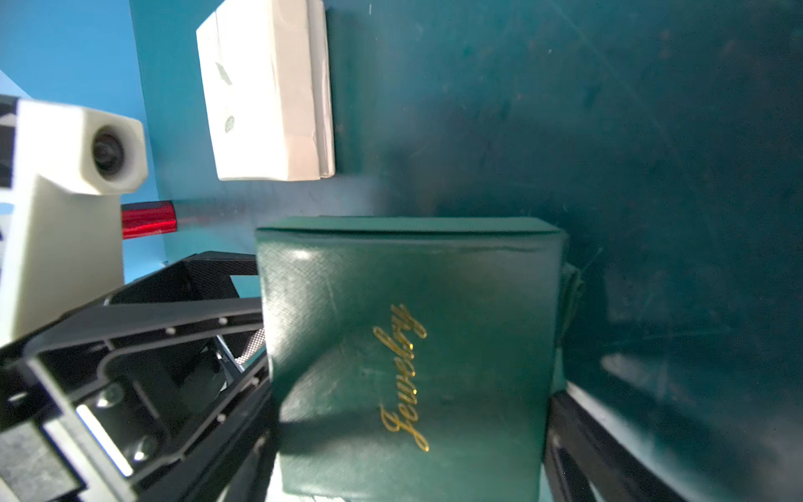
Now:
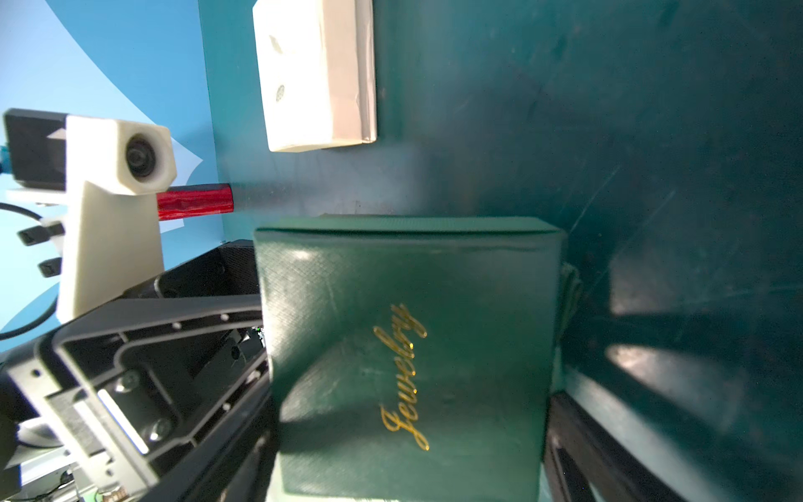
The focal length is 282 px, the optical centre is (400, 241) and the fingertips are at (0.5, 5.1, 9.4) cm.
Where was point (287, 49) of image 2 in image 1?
[236, 80]
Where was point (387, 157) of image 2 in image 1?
[345, 190]
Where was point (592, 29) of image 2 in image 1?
[531, 98]
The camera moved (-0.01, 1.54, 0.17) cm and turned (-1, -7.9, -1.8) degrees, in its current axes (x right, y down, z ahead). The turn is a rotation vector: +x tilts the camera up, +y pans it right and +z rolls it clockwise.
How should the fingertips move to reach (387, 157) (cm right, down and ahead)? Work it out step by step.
Same point in image 1: (345, 190)
Lens distortion: small
With the camera's turn undone = (345, 190) rotated by (1, 7.9, 1.8) degrees = (386, 185)
Shift in y = 185 − 157 = 28 px
Pixels from centre = 185 − 241 = -56 px
Depth = (focal length × move down − pixels from centre × move ahead) ÷ shift = (282 × 1.54 − (-56) × 0.17) ÷ 28 = (434.28 − (-9.52)) ÷ 28 = 443.8 ÷ 28 = 15.8 cm
Right of the camera ≈ -0.8 cm
Down from the camera ≈ -4.5 cm
Offset = (right, down, depth) − fingertips = (-0.8, -4.5, 15.8) − (0.5, 5.1, 9.4) = (-1.3, -9.6, 6.4) cm
If I closed now, would that point be between the fingertips? no
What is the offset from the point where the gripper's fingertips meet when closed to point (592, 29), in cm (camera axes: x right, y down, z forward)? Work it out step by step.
Same point in image 1: (531, 98)
Lens distortion: small
With the camera's turn undone = (531, 98) rotated by (1, 7.9, 1.8) degrees = (589, 85)
Shift in y = 85 − 29 = 56 px
Pixels from centre = 85 − 241 = -156 px
Depth = (focal length × move down − pixels from centre × move ahead) ÷ shift = (282 × 1.54 − (-156) × 0.17) ÷ 56 = (434.28 − (-26.52)) ÷ 56 = 460.8 ÷ 56 = 8.2 cm
Right of the camera ≈ 5.6 cm
Down from the camera ≈ -5.8 cm
Offset = (right, down, depth) − fingertips = (5.6, -5.8, 8.2) − (0.5, 5.1, 9.4) = (5.1, -10.9, -1.2) cm
If I closed now, would that point be between the fingertips? no
